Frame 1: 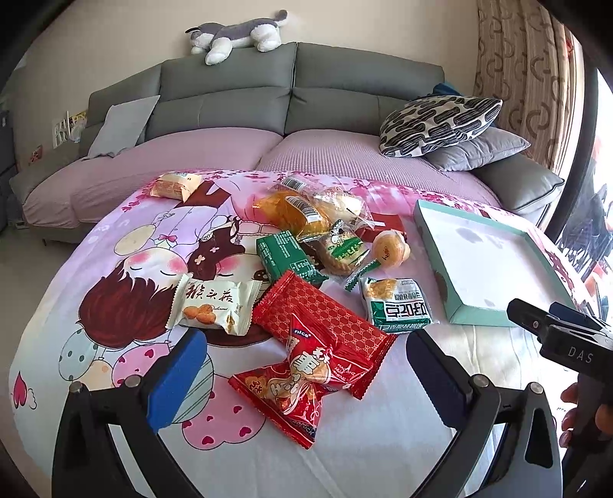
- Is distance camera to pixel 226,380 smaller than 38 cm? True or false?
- True.
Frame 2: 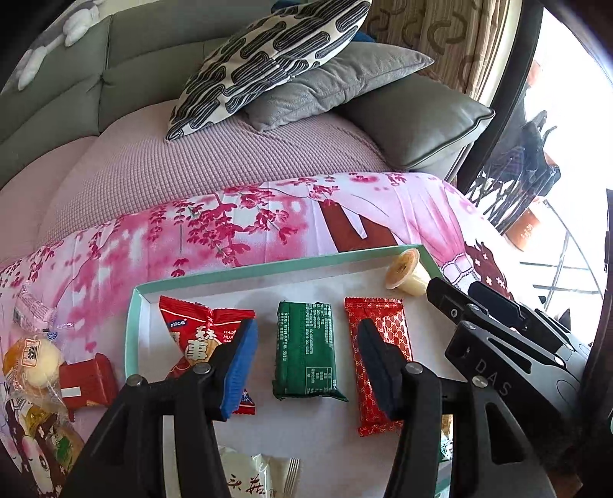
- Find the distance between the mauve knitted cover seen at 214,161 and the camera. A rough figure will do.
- 31 cm.
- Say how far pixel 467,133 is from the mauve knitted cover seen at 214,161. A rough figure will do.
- 48 cm.
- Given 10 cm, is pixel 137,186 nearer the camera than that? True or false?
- False.
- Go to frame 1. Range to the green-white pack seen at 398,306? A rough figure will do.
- 20 cm.
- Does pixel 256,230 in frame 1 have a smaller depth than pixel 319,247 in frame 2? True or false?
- False.
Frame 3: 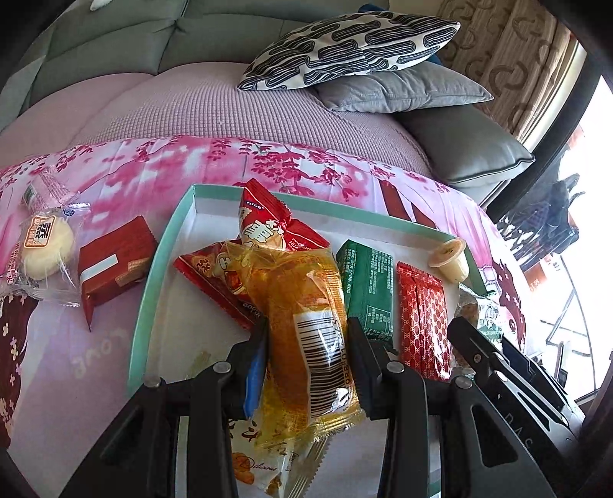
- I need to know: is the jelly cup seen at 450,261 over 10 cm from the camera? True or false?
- True.
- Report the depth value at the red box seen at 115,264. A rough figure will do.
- 12 cm.
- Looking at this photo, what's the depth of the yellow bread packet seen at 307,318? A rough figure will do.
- 9 cm.
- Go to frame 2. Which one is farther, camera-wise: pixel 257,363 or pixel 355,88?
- Pixel 355,88.
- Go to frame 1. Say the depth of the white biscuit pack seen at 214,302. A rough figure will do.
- 20 cm.
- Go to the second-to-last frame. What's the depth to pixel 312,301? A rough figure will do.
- 21 cm.
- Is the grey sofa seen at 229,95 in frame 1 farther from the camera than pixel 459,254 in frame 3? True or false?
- True.
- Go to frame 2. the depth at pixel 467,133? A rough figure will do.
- 34 cm.
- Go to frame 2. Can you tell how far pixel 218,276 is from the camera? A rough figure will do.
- 19 cm.
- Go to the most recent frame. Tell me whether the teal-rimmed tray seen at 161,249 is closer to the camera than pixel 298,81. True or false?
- True.
